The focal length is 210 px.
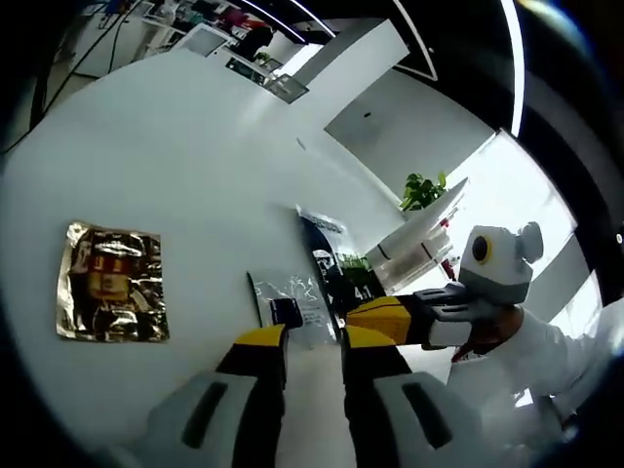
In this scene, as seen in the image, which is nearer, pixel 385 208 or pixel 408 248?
pixel 408 248

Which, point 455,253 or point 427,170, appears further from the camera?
point 427,170

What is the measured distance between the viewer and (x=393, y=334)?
0.131 meters

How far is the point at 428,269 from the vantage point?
0.878 ft

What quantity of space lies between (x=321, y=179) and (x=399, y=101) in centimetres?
342.7

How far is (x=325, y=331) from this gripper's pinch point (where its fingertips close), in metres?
0.037

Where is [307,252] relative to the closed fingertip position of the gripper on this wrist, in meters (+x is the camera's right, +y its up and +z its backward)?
(-0.006, 0.033, -0.077)

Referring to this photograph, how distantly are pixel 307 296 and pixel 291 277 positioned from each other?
0.021 m

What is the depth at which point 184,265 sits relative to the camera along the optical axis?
0.102m

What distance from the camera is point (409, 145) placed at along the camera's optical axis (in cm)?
257.1

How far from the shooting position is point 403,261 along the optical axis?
10.10 inches

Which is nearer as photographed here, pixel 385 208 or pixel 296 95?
pixel 385 208

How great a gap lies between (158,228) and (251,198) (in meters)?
0.101

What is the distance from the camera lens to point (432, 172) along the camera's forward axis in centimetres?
235.0

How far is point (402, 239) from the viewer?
0.250m

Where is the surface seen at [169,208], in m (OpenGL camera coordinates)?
(-0.101, 0.018, -0.115)

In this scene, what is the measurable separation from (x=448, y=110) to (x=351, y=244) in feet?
10.938

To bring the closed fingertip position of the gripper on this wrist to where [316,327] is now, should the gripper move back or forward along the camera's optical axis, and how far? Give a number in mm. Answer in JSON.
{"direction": "forward", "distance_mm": 21}

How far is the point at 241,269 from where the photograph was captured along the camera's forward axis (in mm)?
133

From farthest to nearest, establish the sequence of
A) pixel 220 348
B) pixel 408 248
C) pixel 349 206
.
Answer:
pixel 349 206 → pixel 408 248 → pixel 220 348

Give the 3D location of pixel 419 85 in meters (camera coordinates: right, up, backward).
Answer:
(1.785, 2.558, -2.505)

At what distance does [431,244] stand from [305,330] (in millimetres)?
195

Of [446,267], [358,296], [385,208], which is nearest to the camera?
[358,296]

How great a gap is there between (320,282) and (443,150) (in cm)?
297.0

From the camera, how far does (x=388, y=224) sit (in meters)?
0.586

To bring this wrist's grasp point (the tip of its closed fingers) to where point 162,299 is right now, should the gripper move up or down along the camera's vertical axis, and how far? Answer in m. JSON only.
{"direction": "up", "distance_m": 0.017}

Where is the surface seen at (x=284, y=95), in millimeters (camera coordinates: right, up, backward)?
(-331, 1455, -1780)
